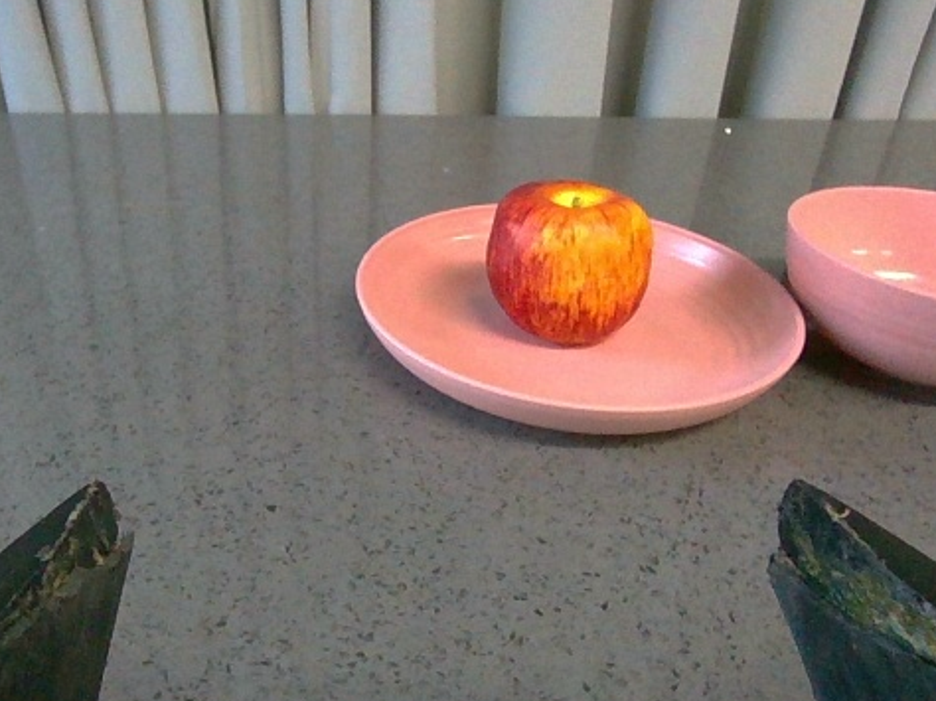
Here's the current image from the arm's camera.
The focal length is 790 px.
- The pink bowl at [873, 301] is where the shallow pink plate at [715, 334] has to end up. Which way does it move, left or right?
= right
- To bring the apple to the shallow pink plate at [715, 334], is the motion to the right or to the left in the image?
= right
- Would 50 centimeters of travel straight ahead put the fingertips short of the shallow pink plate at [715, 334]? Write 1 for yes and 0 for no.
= 0
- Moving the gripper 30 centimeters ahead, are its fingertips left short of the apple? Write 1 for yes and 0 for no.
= 0
